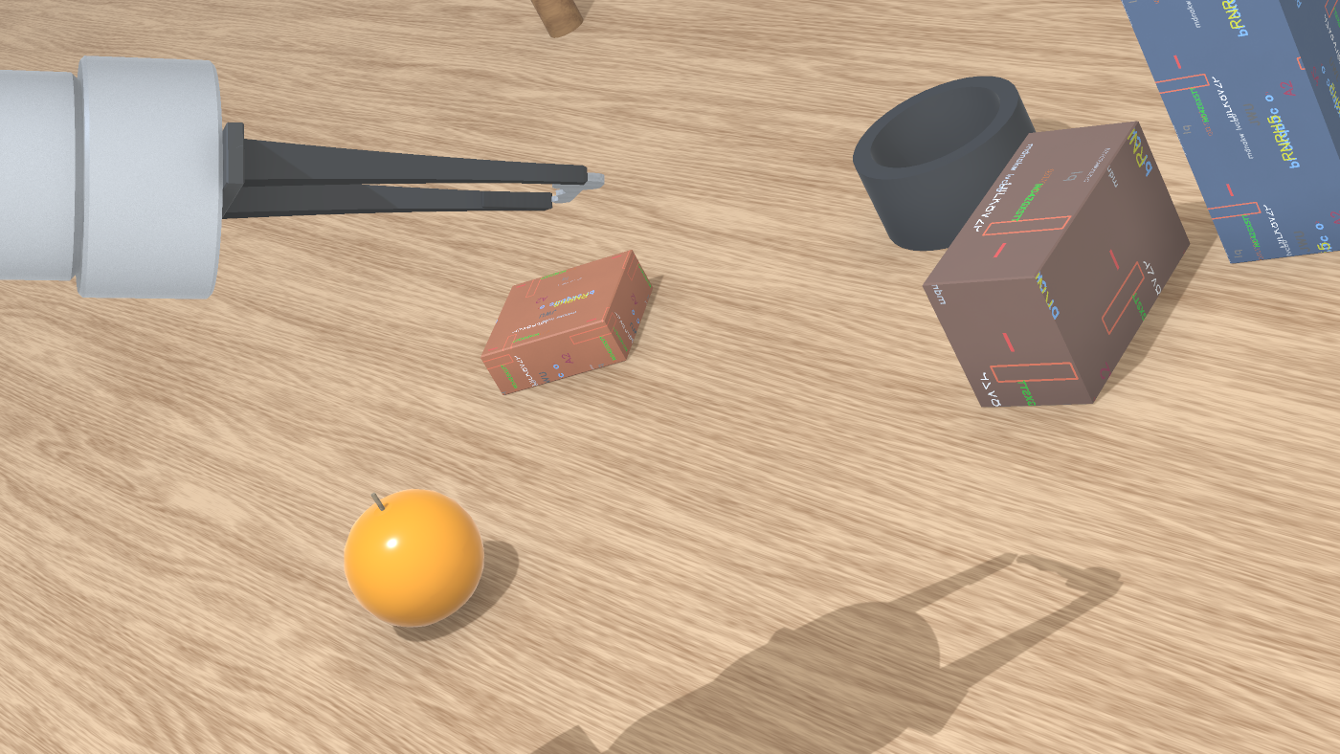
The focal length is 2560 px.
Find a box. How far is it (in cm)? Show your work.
Position in the image: (568, 322)
Endpoints: (485, 348), (648, 299)
Size in pixels = sqrt((648 - 485)^2 + (348 - 299)^2) = 170 px
Real size ≈ 9.8 cm
Depth = focal length * real size / size in pixels = 2560 * 9.8 / 170 = 147.6 cm
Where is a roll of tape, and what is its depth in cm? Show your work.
Position in the image: (950, 180)
Endpoints: (882, 222), (991, 76)
Size in pixels = sqrt((991 - 882)^2 + (222 - 76)^2) = 182 px
Real size ≈ 10.2 cm
Depth = focal length * real size / size in pixels = 2560 * 10.2 / 182 = 143.5 cm
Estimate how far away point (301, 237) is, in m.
1.809
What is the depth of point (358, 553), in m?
1.275
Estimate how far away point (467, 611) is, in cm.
129.8
